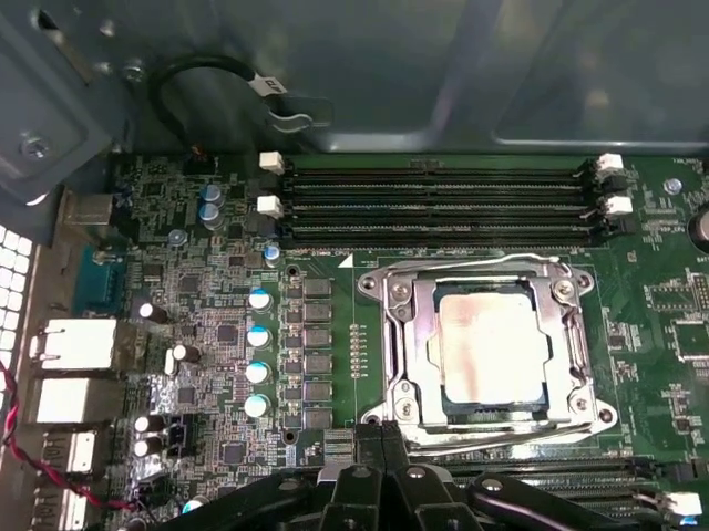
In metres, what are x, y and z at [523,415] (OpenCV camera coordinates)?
(0.067, 0.057, 0.171)

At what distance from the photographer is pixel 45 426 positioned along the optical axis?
14.7 centimetres

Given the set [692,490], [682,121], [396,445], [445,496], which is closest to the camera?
[445,496]

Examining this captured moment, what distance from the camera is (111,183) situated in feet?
0.632

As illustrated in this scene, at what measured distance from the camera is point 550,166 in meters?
0.204

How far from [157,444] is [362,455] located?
0.257 ft

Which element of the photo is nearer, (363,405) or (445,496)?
(445,496)

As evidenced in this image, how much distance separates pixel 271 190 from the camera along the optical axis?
18.0cm

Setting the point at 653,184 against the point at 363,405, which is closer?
the point at 363,405

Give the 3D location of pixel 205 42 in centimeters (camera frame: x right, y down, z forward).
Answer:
(-4.8, -7.5, 14.3)

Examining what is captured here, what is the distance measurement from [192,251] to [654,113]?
203mm

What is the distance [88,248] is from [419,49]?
0.148m

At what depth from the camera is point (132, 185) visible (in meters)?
0.195

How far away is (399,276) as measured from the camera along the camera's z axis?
0.187 meters

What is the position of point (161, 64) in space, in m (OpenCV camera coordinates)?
(-0.065, -0.070, 0.148)

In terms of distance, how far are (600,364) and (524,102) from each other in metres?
0.112

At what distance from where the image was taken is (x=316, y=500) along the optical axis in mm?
104

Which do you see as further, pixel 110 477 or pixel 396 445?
pixel 110 477

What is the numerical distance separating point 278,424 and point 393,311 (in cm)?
6.4

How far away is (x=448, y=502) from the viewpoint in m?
0.094

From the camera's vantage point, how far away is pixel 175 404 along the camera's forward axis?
170 millimetres

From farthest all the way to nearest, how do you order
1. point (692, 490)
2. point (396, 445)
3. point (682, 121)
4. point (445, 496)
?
point (682, 121) > point (692, 490) > point (396, 445) > point (445, 496)

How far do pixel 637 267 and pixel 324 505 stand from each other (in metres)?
0.172
